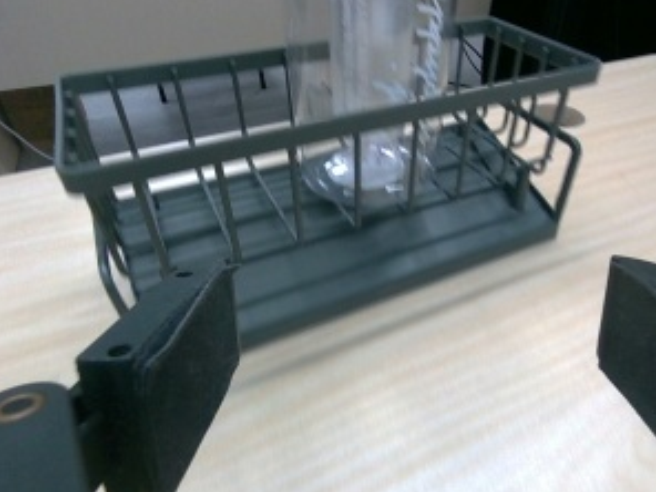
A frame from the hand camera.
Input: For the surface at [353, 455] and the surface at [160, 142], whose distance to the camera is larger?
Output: the surface at [160, 142]
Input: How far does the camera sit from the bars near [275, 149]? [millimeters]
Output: approximately 180mm
